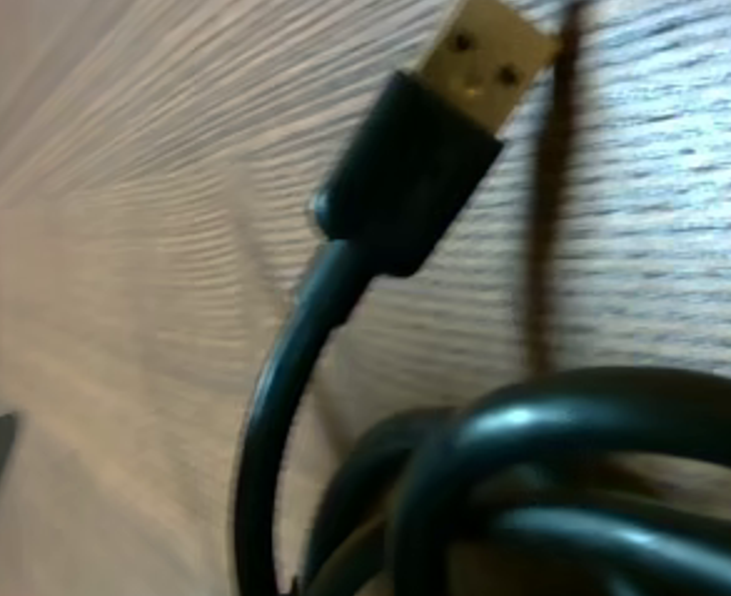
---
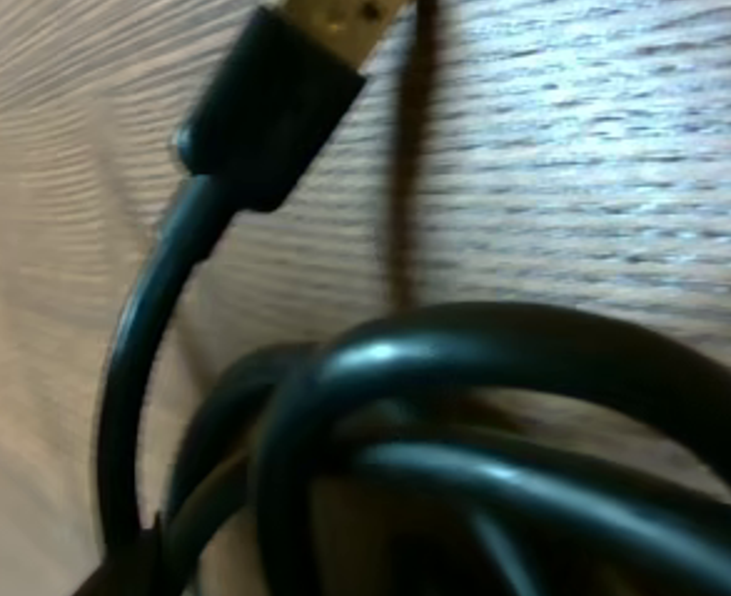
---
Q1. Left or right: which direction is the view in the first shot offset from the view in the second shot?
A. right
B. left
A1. B

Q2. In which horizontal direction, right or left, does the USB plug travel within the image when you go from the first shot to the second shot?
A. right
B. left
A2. B

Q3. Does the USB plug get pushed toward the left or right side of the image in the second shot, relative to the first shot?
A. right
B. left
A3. B

